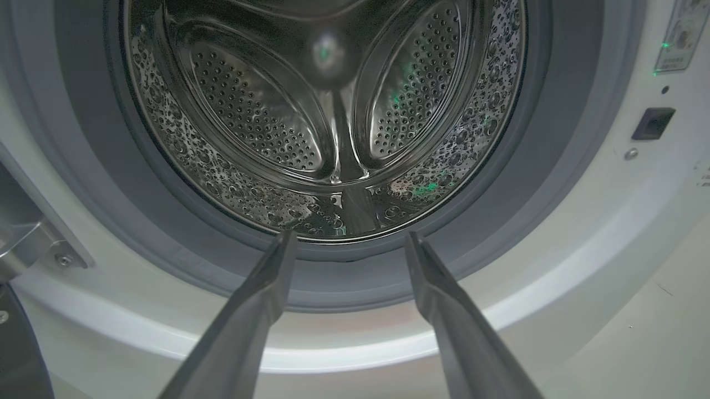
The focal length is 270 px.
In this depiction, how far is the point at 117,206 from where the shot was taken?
173 mm

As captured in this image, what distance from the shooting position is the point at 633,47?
0.453 ft

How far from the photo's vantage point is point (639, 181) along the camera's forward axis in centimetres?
18.4

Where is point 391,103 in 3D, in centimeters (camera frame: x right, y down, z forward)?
(6.4, -19.9, 49.0)

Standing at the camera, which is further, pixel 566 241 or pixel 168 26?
pixel 168 26

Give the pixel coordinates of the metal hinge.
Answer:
(33, 244)

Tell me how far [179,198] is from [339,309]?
17.0 centimetres

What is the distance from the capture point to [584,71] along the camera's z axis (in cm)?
14.5

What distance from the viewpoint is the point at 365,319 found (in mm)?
268

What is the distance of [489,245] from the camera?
224mm

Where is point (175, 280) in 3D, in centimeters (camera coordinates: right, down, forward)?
(-15.0, 5.6, 21.9)

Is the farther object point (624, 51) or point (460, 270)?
point (460, 270)

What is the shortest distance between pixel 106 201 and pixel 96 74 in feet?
0.258

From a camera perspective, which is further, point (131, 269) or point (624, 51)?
point (131, 269)

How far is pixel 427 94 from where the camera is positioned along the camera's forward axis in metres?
0.473

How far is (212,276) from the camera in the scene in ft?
0.720

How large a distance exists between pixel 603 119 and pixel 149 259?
1.072 feet

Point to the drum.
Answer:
(333, 139)

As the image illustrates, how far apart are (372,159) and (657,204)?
41.7cm
